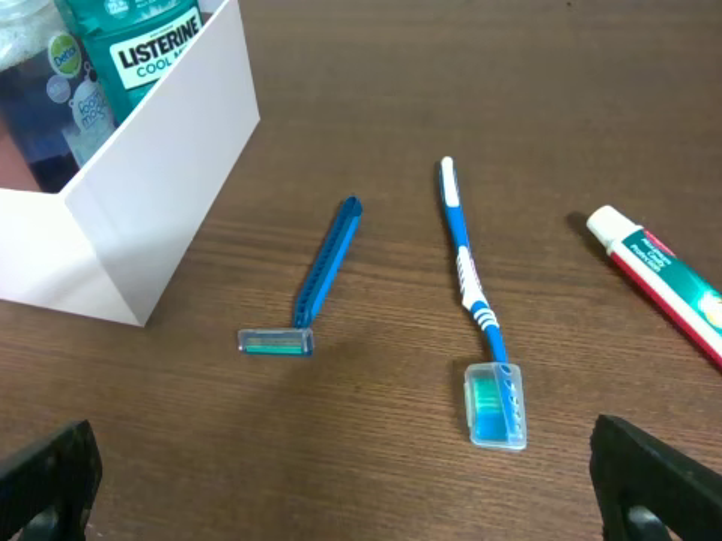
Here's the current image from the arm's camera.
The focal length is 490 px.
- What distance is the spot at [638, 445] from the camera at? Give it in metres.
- approximately 0.083 metres
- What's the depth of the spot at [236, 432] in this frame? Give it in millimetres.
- approximately 215 millimetres
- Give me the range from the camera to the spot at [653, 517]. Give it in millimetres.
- approximately 83 millimetres
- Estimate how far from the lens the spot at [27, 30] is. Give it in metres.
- approximately 0.237 metres
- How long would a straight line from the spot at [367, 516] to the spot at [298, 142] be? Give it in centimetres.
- approximately 25.0 centimetres
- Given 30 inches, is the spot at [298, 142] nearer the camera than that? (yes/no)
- yes
